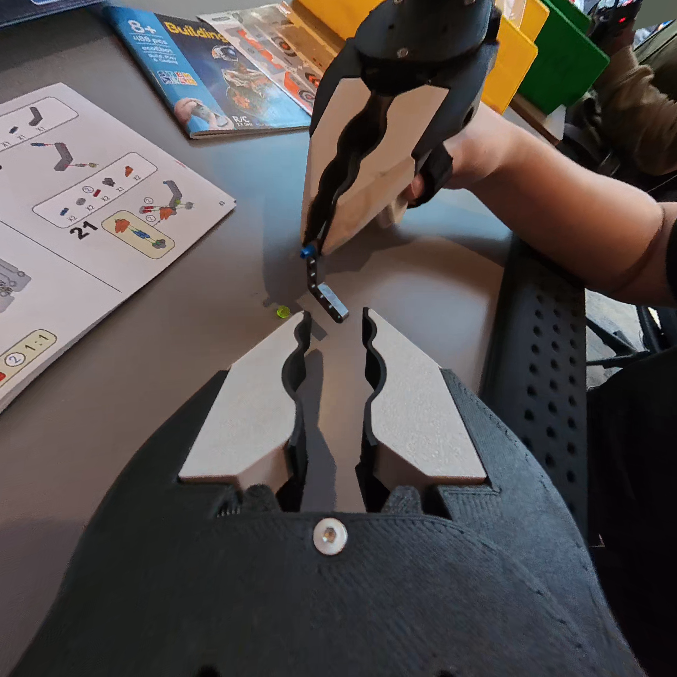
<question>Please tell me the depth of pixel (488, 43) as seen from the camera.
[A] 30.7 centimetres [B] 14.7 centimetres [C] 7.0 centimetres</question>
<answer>[B] 14.7 centimetres</answer>
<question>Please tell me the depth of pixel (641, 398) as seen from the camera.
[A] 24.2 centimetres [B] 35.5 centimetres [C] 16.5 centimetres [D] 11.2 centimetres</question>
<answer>[A] 24.2 centimetres</answer>
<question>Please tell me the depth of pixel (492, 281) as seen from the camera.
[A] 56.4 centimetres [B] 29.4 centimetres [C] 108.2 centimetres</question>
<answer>[B] 29.4 centimetres</answer>
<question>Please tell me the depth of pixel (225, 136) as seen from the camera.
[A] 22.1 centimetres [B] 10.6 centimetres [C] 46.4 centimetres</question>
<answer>[A] 22.1 centimetres</answer>
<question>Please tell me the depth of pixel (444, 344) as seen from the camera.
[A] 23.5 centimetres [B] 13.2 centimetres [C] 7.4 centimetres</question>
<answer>[A] 23.5 centimetres</answer>
